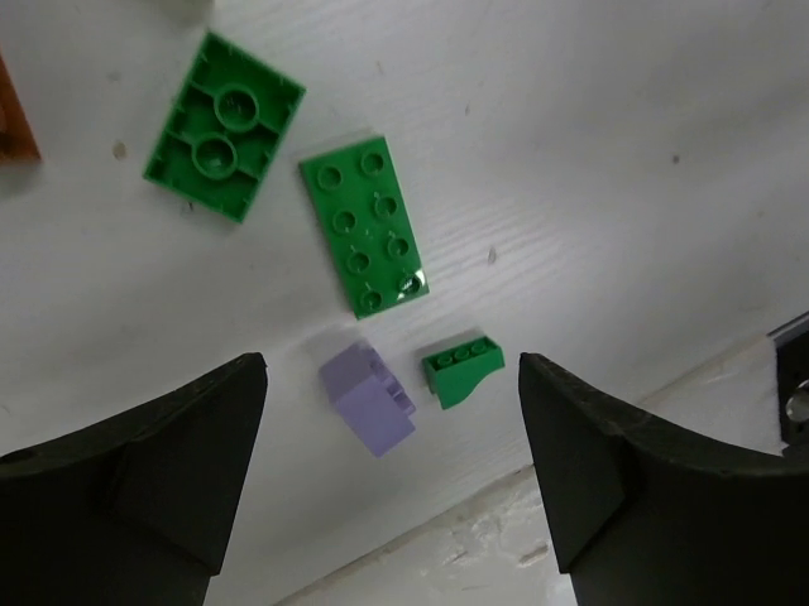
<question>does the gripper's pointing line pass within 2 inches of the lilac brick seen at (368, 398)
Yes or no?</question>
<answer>Yes</answer>
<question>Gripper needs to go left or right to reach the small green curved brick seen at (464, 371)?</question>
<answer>right</answer>
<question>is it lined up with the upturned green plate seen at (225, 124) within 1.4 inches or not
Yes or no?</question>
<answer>No</answer>
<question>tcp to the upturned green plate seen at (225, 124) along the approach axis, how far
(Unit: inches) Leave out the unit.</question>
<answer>2.1</answer>
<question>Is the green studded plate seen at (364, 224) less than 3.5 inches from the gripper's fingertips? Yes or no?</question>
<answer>Yes</answer>
